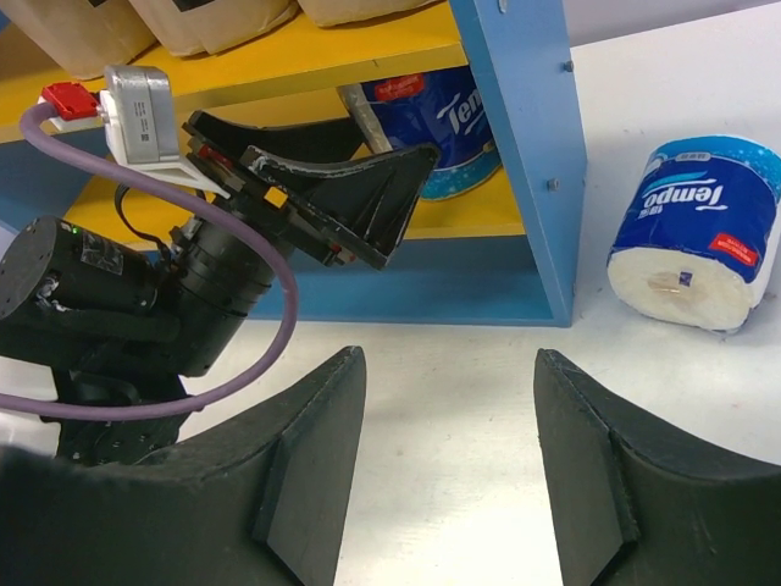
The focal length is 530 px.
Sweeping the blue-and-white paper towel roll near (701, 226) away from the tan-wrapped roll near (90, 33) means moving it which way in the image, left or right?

Right.

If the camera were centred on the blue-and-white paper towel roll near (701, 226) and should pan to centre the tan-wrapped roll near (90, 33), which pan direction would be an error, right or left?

Right.

